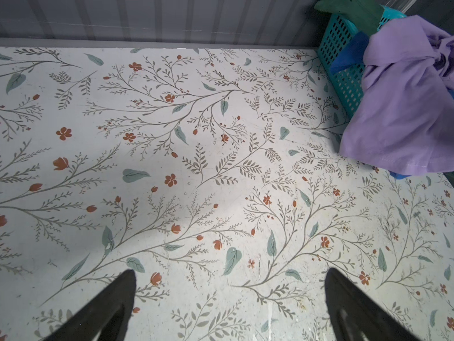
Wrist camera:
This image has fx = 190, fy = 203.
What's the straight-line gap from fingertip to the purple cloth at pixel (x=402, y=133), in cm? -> Around 35 centimetres.
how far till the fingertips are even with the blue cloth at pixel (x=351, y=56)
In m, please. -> Around 0.35 metres.
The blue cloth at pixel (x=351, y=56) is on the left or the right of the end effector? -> Right.
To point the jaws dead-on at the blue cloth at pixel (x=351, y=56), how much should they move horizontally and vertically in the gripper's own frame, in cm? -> 23 centimetres right and 11 centimetres up.
